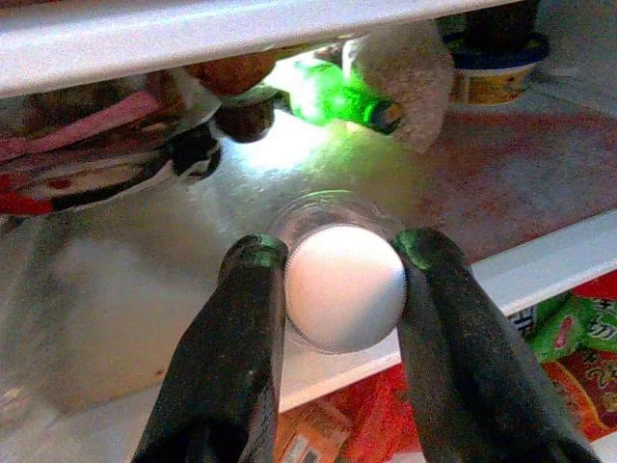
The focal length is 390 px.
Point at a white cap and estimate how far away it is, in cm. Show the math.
Location: (345, 284)
Edges: (345, 225), (345, 351)
Apparent size = 351 - 225 = 126 px
Physical size ≈ 2.8 cm
Depth = focal length * physical size / apparent size = 390 * 2.8 / 126 = 8.7 cm
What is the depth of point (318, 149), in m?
0.382
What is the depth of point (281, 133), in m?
0.409
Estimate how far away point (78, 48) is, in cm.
6.9
